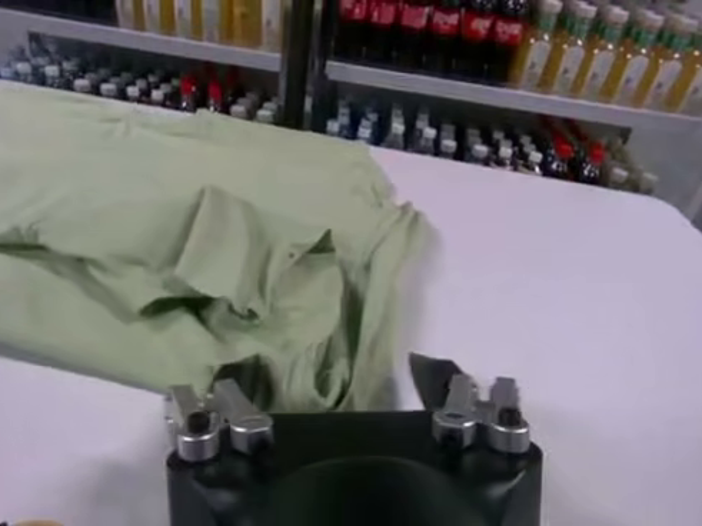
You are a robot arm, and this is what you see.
Q: What is the distance between the shirt located at column 295, row 288 and the spot at pixel column 222, row 77, measured point to point?
A. 47.9 inches B. 70.7 inches
A: A. 47.9 inches
Q: Next: the spot at pixel column 255, row 42 or the shirt located at column 295, row 288, which is closer to the camera?
A. the spot at pixel column 255, row 42 B. the shirt located at column 295, row 288
A: B. the shirt located at column 295, row 288
Q: how far the spot at pixel column 140, row 217 from the spot at pixel column 566, row 106
A. 178.6 inches B. 364.6 inches C. 87.4 inches D. 42.8 inches
A: D. 42.8 inches
Q: The spot at pixel column 56, row 322 closer than 7 inches to the lens?
A. No B. Yes
A: A. No
